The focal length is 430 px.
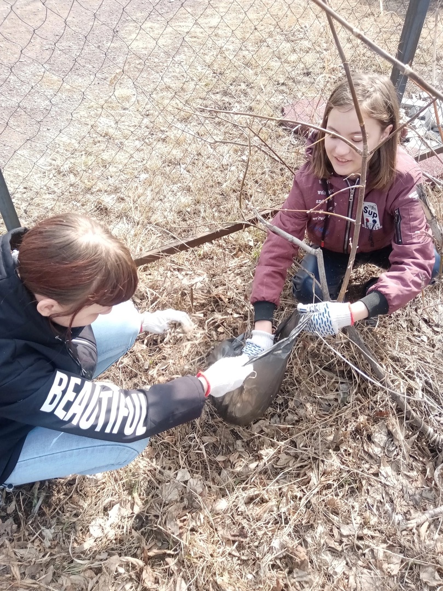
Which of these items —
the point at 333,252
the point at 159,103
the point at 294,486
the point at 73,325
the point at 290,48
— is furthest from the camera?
the point at 290,48

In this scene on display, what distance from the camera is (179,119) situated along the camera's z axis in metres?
3.48

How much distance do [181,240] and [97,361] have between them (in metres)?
0.88

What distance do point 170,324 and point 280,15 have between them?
459 cm

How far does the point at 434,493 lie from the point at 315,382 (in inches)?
23.9

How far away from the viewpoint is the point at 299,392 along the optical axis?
6.25ft

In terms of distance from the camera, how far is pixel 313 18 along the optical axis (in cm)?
473

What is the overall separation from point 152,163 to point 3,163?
1.06m

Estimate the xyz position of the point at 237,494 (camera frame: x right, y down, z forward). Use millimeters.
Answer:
(63, 777, 1681)

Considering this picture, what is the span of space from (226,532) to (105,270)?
1094 mm

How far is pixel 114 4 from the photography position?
5.13m

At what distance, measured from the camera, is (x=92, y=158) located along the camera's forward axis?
3.10m

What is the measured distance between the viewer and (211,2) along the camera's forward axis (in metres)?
5.18

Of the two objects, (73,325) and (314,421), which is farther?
(314,421)

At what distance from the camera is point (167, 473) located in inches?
69.1

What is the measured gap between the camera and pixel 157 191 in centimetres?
286

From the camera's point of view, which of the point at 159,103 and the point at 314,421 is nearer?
the point at 314,421

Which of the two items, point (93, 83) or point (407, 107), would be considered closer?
point (407, 107)

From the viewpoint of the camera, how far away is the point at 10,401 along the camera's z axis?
3.97 ft

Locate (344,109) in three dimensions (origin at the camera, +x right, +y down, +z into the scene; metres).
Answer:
(0.44, -0.67, 1.55)

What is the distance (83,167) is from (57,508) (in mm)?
2216

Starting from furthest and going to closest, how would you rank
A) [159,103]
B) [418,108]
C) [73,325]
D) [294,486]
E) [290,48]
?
[290,48], [159,103], [418,108], [294,486], [73,325]

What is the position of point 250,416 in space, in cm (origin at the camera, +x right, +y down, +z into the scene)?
(12, 50, 176)
